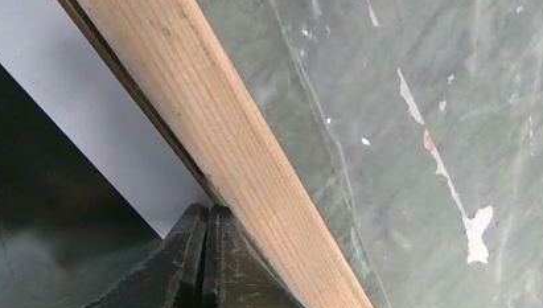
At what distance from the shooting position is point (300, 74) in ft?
0.490

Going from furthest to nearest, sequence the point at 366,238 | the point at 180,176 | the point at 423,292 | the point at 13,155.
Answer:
the point at 423,292, the point at 366,238, the point at 180,176, the point at 13,155

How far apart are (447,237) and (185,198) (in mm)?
119

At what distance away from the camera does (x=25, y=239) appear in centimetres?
12.7

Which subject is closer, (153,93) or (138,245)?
(153,93)

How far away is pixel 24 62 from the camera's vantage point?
10.6 cm

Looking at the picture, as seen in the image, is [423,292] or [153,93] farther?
[423,292]

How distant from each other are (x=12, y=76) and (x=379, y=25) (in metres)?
0.094

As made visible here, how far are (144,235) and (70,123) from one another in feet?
0.127

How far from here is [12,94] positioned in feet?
0.355

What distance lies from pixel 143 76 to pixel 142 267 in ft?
0.138

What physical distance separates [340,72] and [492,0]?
0.173 feet

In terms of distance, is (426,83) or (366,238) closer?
(426,83)

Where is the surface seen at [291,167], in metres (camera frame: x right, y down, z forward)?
(0.005, 0.003, 0.154)

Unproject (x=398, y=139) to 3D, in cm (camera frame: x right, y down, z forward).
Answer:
(3.9, -0.5, 17.9)

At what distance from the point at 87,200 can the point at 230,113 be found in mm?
38

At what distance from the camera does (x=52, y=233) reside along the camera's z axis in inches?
5.08

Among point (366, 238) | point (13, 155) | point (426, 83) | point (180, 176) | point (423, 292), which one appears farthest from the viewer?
point (423, 292)

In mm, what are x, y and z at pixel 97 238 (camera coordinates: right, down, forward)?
(-42, 20, 135)

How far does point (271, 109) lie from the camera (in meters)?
0.151

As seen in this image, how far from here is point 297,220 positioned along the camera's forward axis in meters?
0.162

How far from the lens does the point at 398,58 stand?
163mm

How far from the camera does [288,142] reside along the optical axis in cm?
15.9
